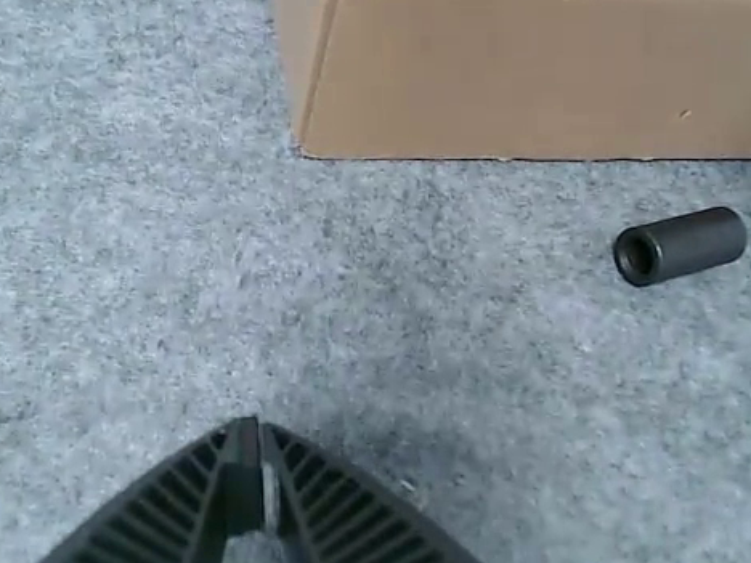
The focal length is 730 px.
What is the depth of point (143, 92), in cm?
22.4
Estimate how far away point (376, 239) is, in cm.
21.5
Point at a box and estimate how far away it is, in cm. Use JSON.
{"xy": [564, 74], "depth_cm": 20.7}
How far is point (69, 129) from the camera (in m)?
0.214
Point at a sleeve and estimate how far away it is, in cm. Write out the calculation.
Position in the image: (679, 244)
Opposite edges: (616, 262), (746, 230)
Size in the image = sqrt((746 - 616)^2 + (262 - 230)^2) = 134 px
True size ≈ 4.1 cm
Depth = focal length * true size / size in the image = 730 * 4.1 / 134 = 22.3 cm
